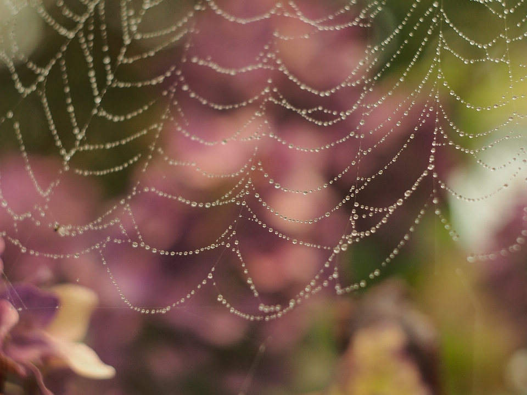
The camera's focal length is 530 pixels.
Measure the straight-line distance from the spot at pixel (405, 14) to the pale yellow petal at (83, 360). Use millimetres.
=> ~110 millimeters
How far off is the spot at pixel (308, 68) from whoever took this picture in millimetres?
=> The camera is 124 millimeters from the spot at pixel (308, 68).
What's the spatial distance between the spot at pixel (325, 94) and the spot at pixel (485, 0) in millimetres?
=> Somewhere around 44 millimeters.
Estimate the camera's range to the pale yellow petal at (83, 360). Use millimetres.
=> Maybe 121 millimeters.
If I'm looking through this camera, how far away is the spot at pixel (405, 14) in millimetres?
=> I'd say 125 millimeters.
